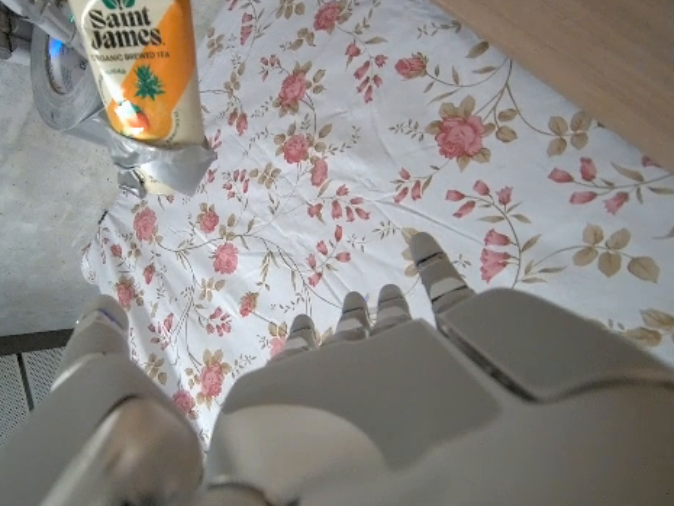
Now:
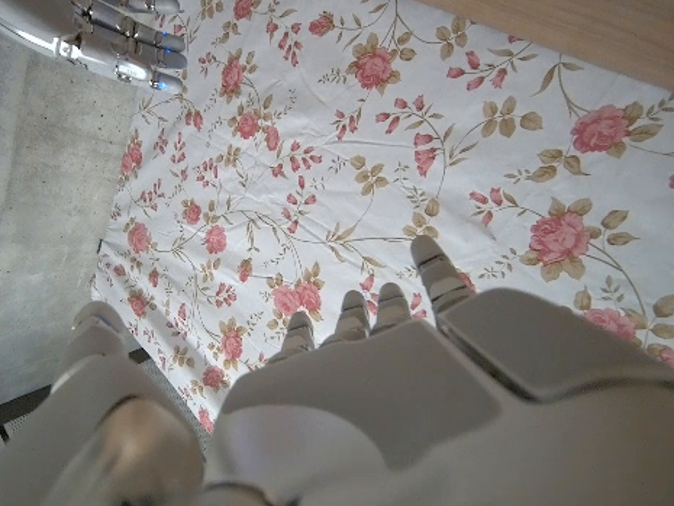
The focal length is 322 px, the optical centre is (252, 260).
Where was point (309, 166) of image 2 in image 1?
[352, 218]
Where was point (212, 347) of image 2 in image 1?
[189, 373]
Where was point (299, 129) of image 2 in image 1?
[352, 174]
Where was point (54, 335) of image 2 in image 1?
[34, 289]
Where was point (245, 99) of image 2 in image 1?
[301, 119]
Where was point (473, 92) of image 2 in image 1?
[577, 206]
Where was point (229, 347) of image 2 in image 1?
[208, 381]
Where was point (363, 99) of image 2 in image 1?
[437, 167]
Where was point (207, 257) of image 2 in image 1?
[212, 274]
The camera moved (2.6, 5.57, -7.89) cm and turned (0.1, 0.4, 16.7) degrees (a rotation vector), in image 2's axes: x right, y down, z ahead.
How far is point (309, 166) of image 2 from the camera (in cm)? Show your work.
Match in image 1: (352, 218)
Lens distortion: small, but non-square pixels can throw off triangulation
Depth by eye ~ 57.9 cm
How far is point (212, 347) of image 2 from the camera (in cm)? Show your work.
Match in image 1: (189, 373)
Lens distortion: small, but non-square pixels can throw off triangulation
Depth by eye ~ 71.6 cm
